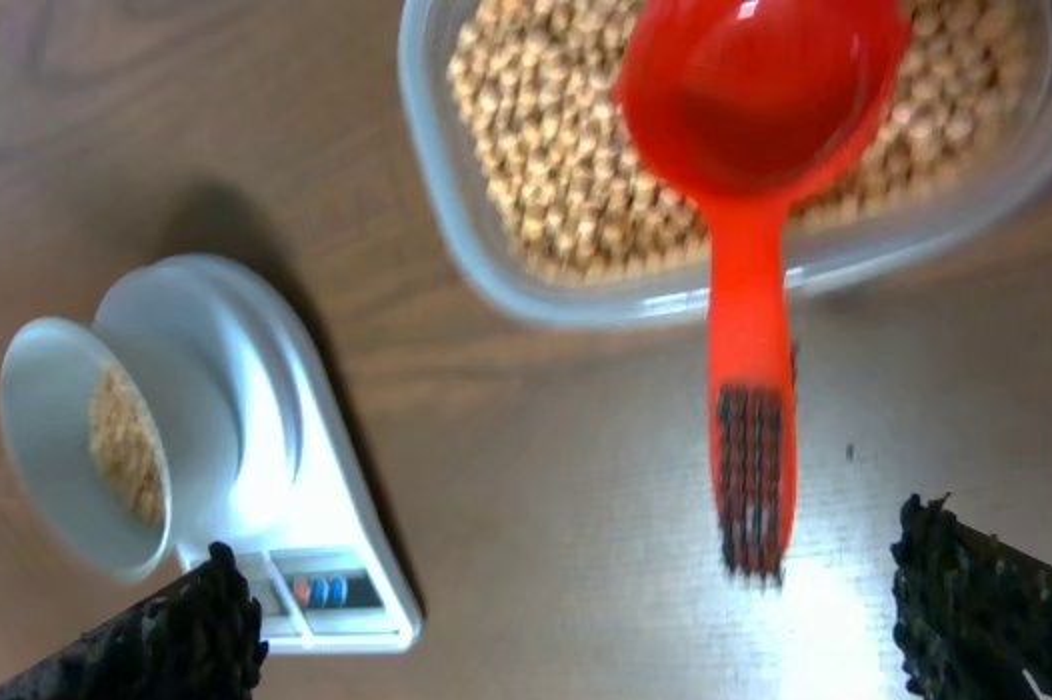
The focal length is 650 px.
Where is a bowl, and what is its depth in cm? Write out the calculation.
Location: (89, 519)
Edge pixels: (14, 340), (196, 517)
Span in the image = √((196 - 14)² + (517 - 340)²) = 254 px
True span ≈ 11.6 cm
Depth = focal length · true span / span in the image = 650 · 11.6 / 254 = 29.7 cm
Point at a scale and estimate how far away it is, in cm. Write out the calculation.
Location: (299, 523)
Edge pixels: (171, 259), (326, 653)
Span in the image = √((326 - 171)² + (653 - 259)²) = 423 px
True span ≈ 22.4 cm
Depth = focal length · true span / span in the image = 650 · 22.4 / 423 = 34.4 cm
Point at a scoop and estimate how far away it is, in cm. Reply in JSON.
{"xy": [755, 87], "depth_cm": 16.8}
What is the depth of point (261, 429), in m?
0.300
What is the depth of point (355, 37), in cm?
27.5
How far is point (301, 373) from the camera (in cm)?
30.3
